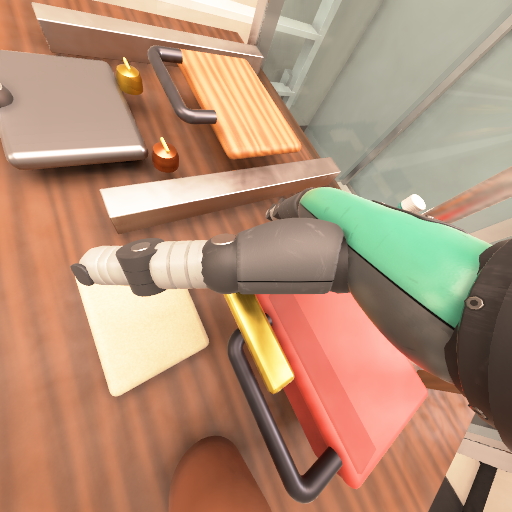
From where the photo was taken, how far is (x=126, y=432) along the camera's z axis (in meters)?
0.19

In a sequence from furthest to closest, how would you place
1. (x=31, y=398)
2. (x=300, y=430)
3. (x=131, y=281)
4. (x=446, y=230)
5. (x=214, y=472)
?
(x=300, y=430), (x=31, y=398), (x=214, y=472), (x=131, y=281), (x=446, y=230)

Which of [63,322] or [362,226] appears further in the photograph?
[63,322]

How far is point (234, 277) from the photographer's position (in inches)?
3.66

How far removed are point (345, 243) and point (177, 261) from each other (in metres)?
0.08

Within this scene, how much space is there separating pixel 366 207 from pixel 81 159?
0.31 meters

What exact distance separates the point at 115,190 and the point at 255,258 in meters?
0.23

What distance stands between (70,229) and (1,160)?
118mm

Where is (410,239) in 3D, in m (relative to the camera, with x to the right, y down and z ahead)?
(0.053, -0.006, 0.069)

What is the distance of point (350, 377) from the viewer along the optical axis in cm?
19.2

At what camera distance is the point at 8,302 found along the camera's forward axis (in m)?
0.20

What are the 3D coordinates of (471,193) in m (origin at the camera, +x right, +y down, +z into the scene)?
(0.224, -0.065, 0.211)

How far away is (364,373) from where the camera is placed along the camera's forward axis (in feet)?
0.65

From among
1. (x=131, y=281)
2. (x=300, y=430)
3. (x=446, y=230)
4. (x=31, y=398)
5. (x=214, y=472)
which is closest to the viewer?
(x=446, y=230)

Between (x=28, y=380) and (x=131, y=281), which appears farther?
(x=28, y=380)

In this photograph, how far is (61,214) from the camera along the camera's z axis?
242 millimetres

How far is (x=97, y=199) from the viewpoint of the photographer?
0.861 ft

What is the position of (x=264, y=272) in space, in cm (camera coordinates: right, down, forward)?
(0.4, 0.7, 9.0)

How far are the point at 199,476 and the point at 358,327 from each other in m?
0.19

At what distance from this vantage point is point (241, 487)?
0.14 metres

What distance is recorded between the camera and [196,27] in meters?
0.50

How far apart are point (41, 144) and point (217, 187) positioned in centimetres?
19.5

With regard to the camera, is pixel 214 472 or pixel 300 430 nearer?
pixel 214 472
